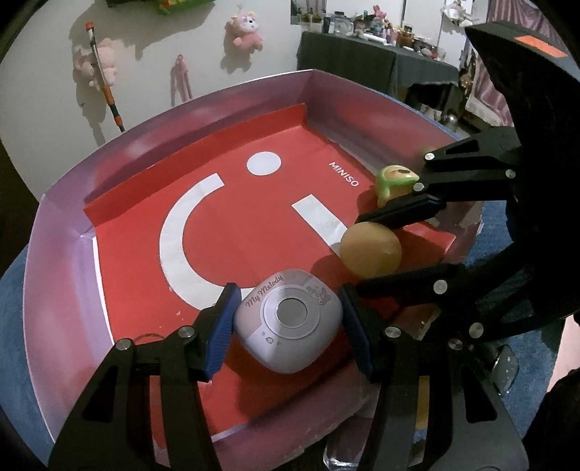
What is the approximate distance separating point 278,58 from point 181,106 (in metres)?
1.326

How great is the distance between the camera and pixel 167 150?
0.175 meters

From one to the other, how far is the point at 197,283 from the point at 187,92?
1.163 metres

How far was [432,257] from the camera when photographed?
0.470ft

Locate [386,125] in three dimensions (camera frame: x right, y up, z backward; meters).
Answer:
(0.093, 0.101, -0.181)

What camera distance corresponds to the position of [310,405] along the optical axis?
86mm

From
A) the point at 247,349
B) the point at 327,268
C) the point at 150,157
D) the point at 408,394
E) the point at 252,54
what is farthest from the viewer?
the point at 252,54

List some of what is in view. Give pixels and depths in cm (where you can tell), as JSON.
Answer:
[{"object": "ball", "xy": [372, 250], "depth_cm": 12.0}, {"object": "dark side table", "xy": [363, 69], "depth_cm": 87.4}, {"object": "red-floored box", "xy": [65, 290]}]

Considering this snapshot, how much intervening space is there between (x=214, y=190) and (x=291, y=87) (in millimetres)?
143

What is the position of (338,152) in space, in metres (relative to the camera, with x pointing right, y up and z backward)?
(0.051, 0.079, -0.213)

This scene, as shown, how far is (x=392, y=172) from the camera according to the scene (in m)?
0.153

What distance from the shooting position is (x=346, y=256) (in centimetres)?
12.4

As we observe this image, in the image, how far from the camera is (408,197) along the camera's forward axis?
121mm

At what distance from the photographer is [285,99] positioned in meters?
0.217

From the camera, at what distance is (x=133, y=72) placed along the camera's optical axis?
2.159 feet

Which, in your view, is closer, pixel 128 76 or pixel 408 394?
pixel 408 394

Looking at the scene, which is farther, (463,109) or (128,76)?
(463,109)

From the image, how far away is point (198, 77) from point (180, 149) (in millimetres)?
1091
